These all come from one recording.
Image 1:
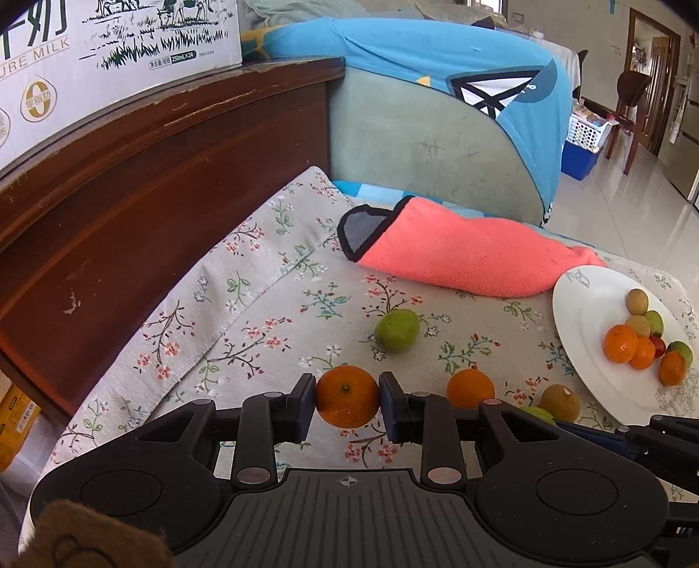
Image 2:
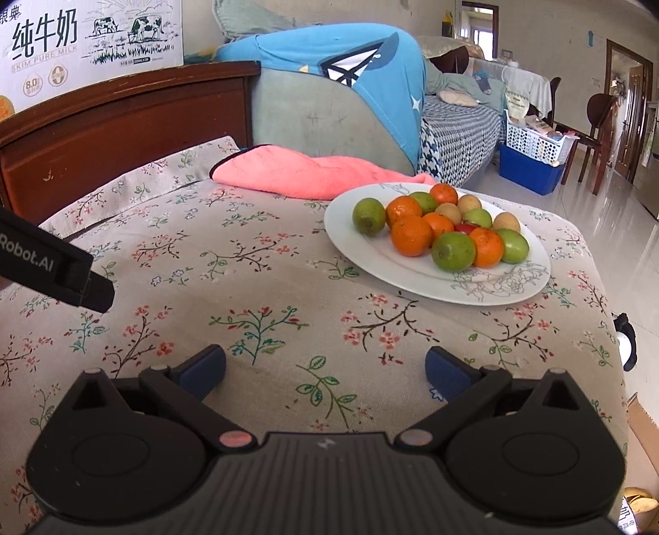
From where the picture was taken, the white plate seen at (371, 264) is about 210 millimeters away.
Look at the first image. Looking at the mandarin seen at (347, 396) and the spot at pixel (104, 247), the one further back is the spot at pixel (104, 247).
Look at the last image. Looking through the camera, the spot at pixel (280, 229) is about 270 millimeters away.
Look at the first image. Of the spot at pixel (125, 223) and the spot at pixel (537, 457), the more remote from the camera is the spot at pixel (125, 223).
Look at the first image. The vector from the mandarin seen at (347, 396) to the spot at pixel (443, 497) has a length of 80 millimeters.
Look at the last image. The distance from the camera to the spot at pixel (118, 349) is 159 millimeters.
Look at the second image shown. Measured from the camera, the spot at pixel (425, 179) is 352 millimeters away.
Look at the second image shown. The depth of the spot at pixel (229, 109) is 480 millimeters.
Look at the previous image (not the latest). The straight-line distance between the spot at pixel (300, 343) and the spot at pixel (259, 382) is 44 millimeters.
